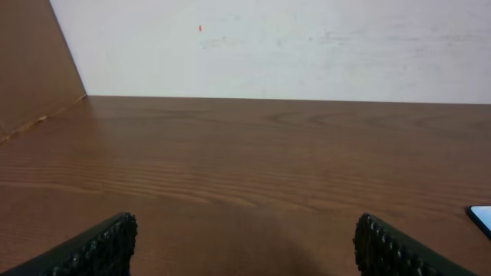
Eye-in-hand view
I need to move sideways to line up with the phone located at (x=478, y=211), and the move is 27.4 cm right.
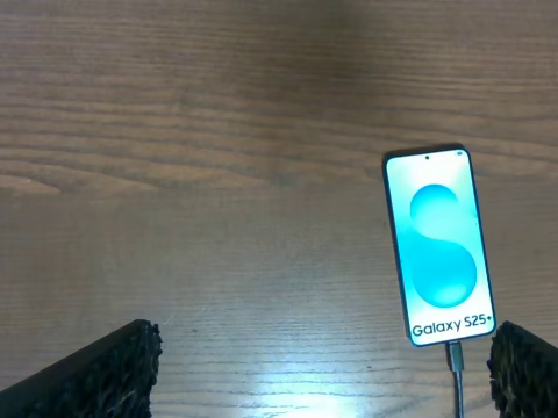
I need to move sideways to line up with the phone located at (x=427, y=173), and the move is 8.2 cm right.
